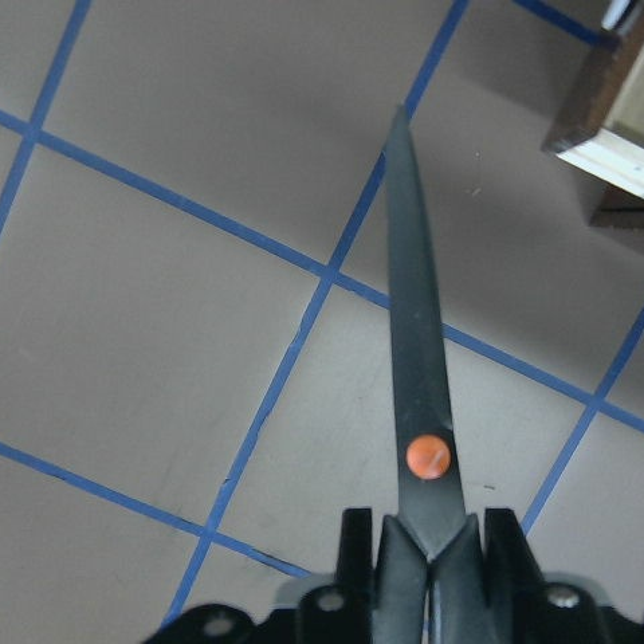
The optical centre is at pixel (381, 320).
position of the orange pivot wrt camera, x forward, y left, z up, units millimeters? (145, -11, -32)
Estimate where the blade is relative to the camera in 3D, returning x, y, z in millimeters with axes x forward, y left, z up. (143, -11, -42)
